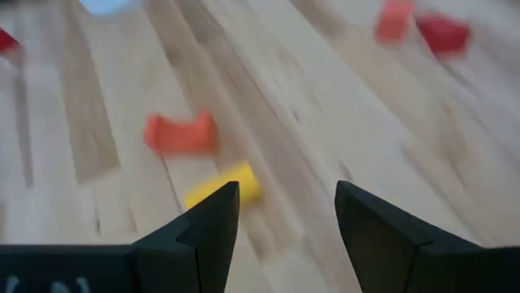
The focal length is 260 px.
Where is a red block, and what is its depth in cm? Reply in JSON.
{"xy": [444, 32], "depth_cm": 26.9}
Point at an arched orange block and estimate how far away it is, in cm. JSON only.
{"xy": [174, 137], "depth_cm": 24.9}
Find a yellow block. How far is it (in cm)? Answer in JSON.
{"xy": [239, 174], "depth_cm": 21.8}
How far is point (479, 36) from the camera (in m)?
0.28
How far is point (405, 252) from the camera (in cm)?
6.1
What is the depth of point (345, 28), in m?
0.30
